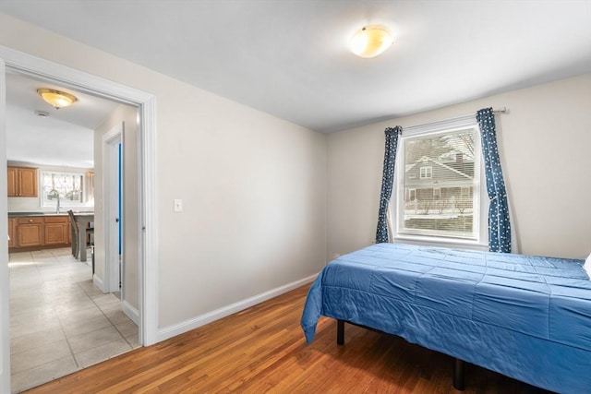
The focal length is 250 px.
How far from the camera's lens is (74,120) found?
3.51m

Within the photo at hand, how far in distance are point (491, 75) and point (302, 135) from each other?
2.30m

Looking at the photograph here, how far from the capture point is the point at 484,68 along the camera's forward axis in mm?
2170

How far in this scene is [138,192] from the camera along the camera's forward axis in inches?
86.7

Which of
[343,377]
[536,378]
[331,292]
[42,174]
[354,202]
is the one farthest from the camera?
[42,174]

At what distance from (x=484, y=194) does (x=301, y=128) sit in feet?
8.20

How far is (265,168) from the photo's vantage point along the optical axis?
324cm

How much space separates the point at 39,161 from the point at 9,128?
11.9 ft

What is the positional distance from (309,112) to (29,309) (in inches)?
161

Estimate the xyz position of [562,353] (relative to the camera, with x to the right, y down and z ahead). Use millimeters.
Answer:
(1387, 814, 1279)

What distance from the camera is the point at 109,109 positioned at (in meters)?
3.06

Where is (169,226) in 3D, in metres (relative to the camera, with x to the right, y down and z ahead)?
(-1.18, 0.28, 2.31)

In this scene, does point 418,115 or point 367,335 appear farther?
point 418,115

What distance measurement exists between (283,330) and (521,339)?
1.81 meters

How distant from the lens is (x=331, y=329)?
2457 mm

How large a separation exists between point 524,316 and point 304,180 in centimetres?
286

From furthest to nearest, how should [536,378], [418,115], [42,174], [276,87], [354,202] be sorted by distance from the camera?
1. [42,174]
2. [354,202]
3. [418,115]
4. [276,87]
5. [536,378]

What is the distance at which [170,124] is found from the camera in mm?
2332

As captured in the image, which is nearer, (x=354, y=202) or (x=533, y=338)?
(x=533, y=338)

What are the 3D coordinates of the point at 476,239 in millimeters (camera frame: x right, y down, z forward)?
(2116, 498, 2891)

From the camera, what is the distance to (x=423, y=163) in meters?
3.33

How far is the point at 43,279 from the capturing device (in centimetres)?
401

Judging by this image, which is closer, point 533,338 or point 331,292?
point 533,338
